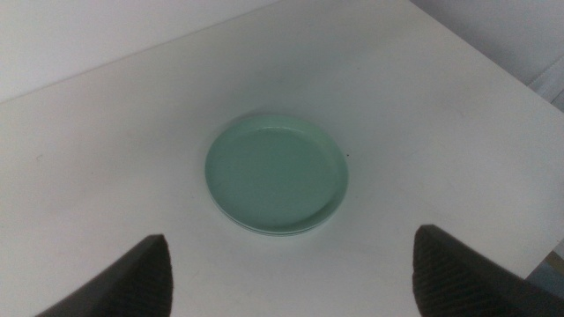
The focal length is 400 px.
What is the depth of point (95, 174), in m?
0.54
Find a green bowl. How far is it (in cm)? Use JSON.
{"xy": [278, 172], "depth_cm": 55.4}
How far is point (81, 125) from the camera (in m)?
0.59
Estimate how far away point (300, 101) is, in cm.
65.0
